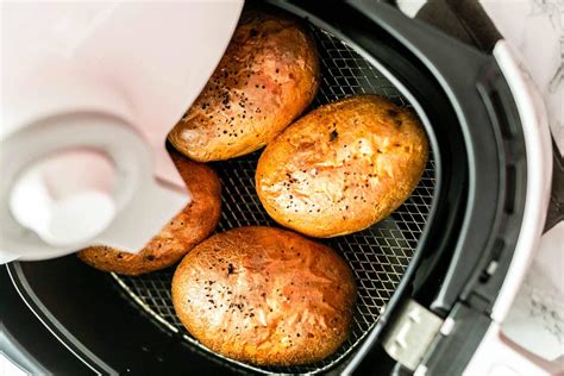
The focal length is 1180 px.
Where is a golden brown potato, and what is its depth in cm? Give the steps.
Pixel: (265, 296)
Edges: (173, 282), (351, 308)
Size in pixels = √((351 - 173)² + (308 - 282)²) = 180 px
Real size ≈ 10.5 cm
Distance = focal length × real size / size in pixels = 1180 × 10.5 / 180 = 68.8 cm
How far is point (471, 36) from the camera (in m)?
0.66
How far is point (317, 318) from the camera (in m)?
0.68
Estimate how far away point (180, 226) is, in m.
0.71
